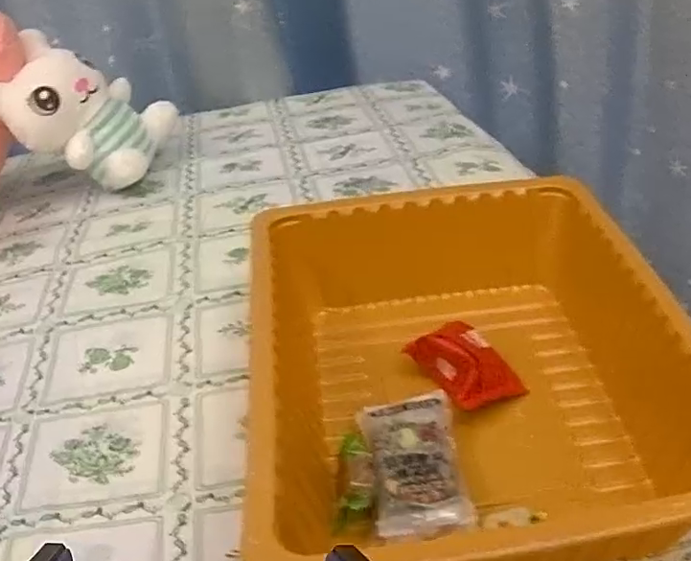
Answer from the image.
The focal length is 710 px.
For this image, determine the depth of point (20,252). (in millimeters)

576

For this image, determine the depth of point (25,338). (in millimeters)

464

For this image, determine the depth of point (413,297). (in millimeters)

464

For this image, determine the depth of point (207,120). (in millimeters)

809

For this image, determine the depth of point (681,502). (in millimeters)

237

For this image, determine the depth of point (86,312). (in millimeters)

482

